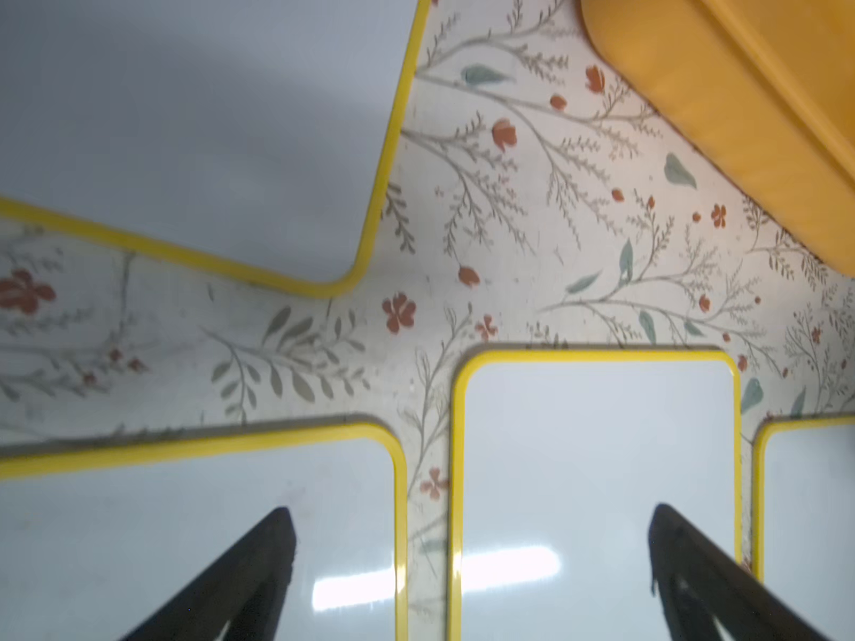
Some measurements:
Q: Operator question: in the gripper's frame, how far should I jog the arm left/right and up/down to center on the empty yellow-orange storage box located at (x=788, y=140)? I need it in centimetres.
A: 17.7 cm right and 8.2 cm up
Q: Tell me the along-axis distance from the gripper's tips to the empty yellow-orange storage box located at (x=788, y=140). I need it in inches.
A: 6.2 in
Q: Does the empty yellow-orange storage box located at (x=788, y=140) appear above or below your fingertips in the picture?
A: above
